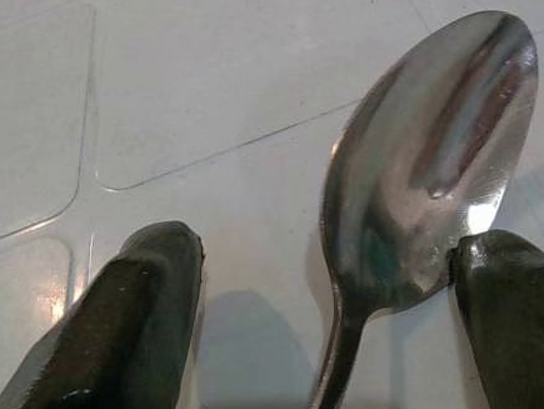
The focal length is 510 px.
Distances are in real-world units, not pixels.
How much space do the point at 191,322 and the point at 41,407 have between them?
37mm

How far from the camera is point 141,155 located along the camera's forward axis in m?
0.16

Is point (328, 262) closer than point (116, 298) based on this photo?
No

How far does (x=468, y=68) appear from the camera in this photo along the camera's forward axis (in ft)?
0.34

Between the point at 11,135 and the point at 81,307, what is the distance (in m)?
0.13

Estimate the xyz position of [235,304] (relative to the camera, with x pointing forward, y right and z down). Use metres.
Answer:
(0.114, -0.008, 0.022)

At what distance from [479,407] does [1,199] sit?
0.14 m

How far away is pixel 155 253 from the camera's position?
82 mm

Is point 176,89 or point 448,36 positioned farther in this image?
point 176,89

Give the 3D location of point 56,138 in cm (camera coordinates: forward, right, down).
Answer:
(17.1, -7.1, -2.2)

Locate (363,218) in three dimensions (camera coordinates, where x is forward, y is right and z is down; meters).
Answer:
(0.105, 0.019, 0.003)

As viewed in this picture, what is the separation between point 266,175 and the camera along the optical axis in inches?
5.44

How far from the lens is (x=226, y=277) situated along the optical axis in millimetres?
119

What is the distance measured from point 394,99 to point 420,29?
0.07m

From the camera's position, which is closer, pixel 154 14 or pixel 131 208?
pixel 131 208

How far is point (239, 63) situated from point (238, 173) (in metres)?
0.05

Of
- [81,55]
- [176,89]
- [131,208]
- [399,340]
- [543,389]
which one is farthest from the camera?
[81,55]

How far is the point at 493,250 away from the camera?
9.2 cm

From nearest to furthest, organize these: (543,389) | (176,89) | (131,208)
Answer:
(543,389), (131,208), (176,89)

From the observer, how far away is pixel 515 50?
0.11 metres

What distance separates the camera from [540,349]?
6.9 cm

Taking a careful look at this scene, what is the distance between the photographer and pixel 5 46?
220mm

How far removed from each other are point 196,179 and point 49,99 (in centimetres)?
8.0
